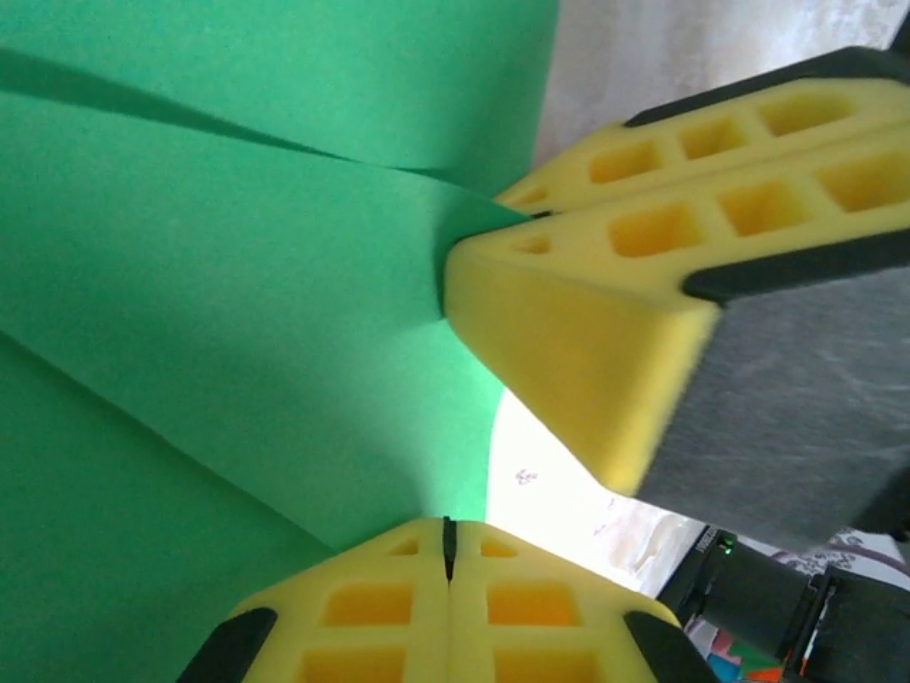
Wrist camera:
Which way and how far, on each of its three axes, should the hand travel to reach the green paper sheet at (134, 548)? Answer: left: 1.5 inches, up: 0.9 inches, back: 0.8 inches
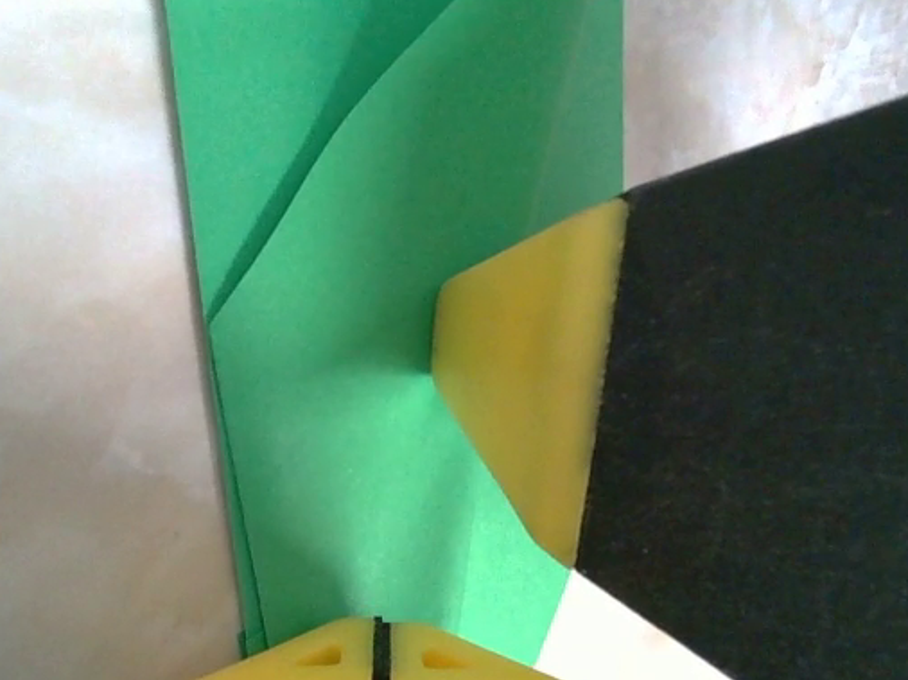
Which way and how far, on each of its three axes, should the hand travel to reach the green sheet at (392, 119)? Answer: right: 0.0 inches, up: 2.5 inches, forward: 1.3 inches
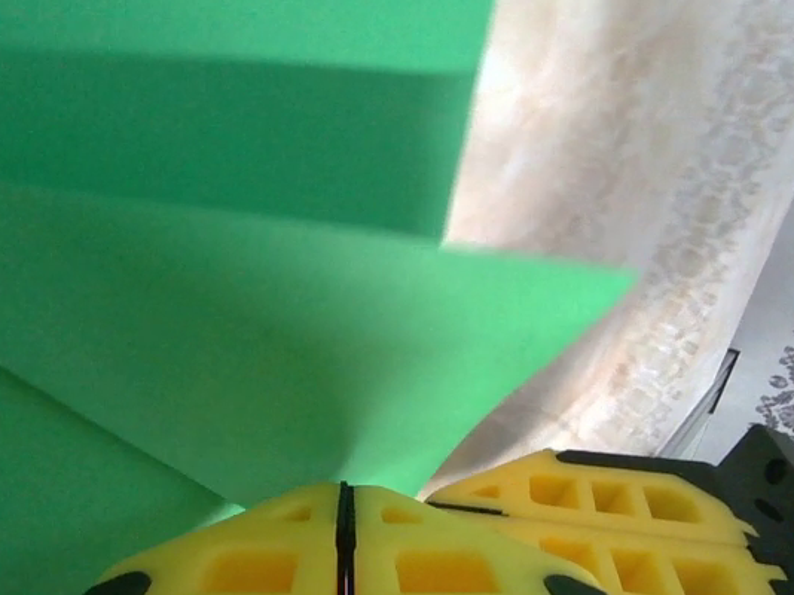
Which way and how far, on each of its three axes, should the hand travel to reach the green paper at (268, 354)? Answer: left: 0.4 inches, up: 1.3 inches, back: 0.3 inches
